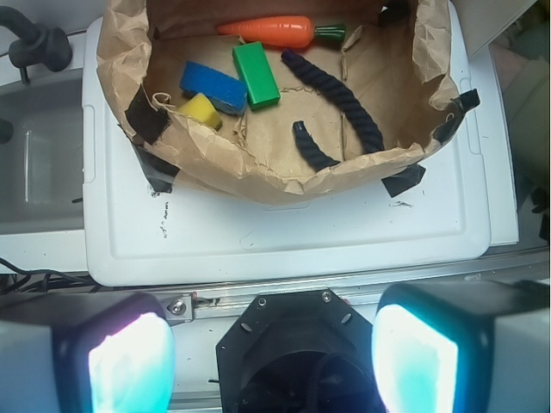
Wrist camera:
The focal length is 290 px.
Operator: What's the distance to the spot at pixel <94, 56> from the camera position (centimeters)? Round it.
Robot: about 30 centimeters
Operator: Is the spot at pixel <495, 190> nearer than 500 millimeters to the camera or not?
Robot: yes
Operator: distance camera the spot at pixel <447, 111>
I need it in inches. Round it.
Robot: about 7 inches
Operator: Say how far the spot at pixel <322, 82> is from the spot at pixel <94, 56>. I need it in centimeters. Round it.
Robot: about 26 centimeters
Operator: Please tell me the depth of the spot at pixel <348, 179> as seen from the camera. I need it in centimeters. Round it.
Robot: about 17 centimeters
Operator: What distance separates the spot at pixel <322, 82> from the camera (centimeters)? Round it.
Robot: about 27 centimeters
